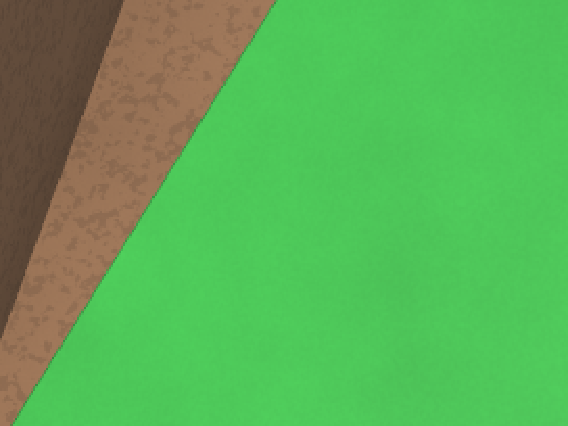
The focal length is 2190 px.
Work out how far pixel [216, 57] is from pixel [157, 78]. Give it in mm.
17mm

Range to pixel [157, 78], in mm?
591mm

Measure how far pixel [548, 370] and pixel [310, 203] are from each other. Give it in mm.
54mm

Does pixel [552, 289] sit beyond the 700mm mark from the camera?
no

